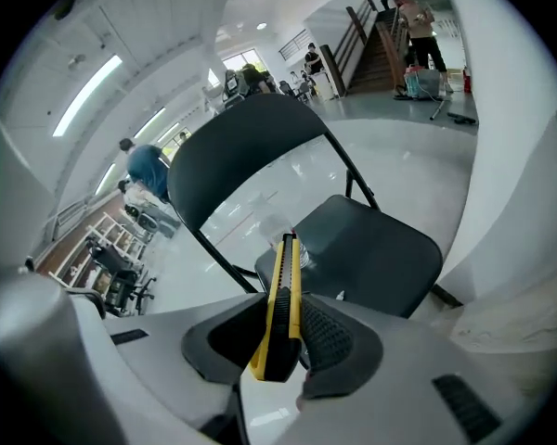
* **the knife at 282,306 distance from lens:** 10.6 cm
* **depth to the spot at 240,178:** 31.5 cm
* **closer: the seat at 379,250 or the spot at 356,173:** the seat at 379,250
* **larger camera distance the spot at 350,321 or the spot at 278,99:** the spot at 278,99
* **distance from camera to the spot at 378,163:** 105.0 cm
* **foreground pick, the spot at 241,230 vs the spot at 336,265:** the spot at 336,265
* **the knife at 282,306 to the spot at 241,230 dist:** 145.4 cm
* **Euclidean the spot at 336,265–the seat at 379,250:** 10.8 cm
